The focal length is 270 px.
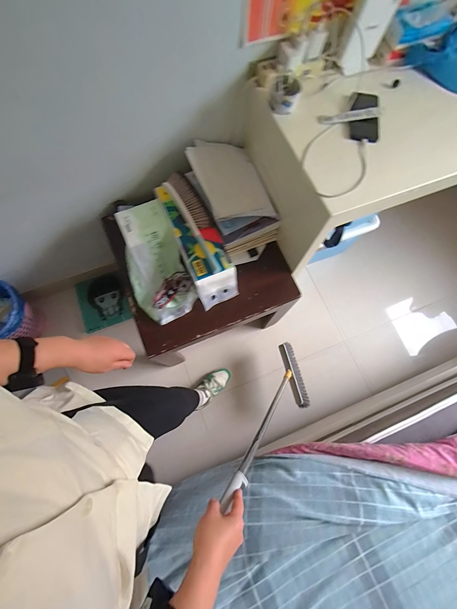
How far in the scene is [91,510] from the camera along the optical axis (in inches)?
9.06

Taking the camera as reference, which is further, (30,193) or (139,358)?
(139,358)

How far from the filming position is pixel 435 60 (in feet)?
2.49

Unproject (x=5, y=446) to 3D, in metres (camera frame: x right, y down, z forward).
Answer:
(-0.163, 0.103, 0.194)

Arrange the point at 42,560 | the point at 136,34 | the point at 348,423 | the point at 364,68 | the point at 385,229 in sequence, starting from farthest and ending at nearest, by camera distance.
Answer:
the point at 385,229
the point at 348,423
the point at 364,68
the point at 136,34
the point at 42,560

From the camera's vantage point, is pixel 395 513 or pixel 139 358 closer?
pixel 395 513

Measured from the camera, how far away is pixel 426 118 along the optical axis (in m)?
0.72

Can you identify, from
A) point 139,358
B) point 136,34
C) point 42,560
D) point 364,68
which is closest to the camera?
point 42,560

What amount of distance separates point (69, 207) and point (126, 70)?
504mm

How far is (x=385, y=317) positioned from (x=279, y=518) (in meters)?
1.06

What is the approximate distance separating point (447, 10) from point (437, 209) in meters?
0.89

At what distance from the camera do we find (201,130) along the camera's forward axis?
83.6 cm

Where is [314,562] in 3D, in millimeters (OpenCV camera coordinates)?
(217, 653, 675)

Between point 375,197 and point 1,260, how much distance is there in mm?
1246

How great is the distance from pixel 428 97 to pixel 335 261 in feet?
2.60

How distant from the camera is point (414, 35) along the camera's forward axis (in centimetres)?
70.9

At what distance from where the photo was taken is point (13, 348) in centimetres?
40.0

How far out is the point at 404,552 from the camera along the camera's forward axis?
0.69 meters

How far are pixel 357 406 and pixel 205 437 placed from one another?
613 millimetres

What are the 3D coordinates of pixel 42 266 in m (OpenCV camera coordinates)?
(-0.766, -0.156, 1.097)

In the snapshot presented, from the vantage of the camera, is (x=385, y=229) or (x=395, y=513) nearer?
(x=395, y=513)

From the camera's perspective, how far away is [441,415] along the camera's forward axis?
0.82 meters

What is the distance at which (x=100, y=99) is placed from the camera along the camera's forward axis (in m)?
0.58
